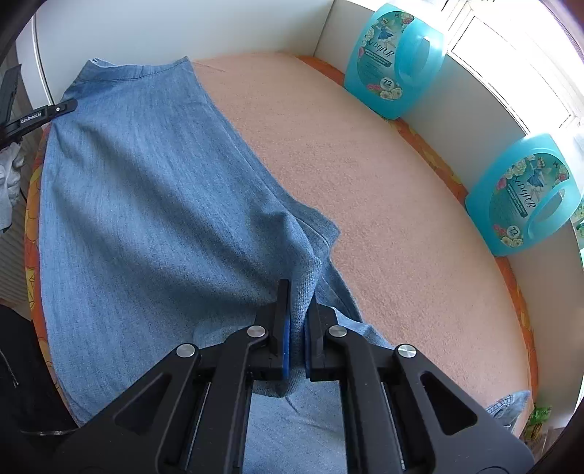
> So is the surface at (373, 162) further from the camera than 17 in, would you say? Write 1 for yes and 0 for no.
0
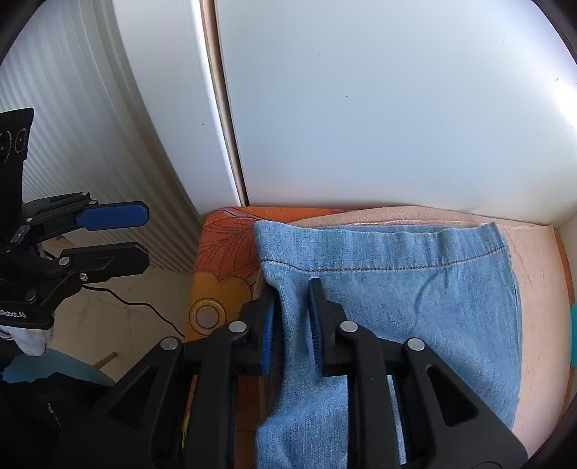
> So is the surface at (399, 360) further from the camera than 5.3 in, would you say? Write 1 for yes and 0 for no.
0
